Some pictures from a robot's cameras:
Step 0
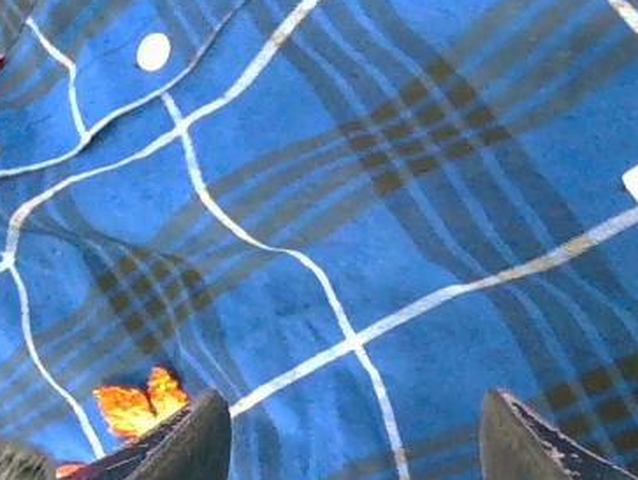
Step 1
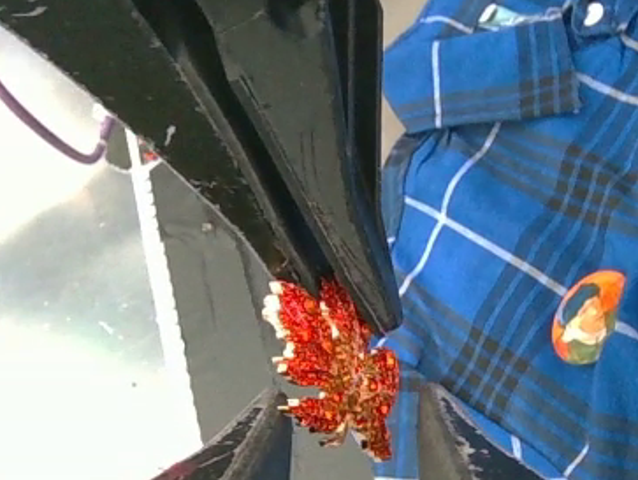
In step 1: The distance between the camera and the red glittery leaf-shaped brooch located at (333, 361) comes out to 0.138 meters.
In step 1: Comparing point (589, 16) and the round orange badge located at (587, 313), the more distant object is point (589, 16).
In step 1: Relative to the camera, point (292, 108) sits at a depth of 0.119 meters.
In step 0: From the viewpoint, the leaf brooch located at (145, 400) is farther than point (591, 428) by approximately 0.081 meters.
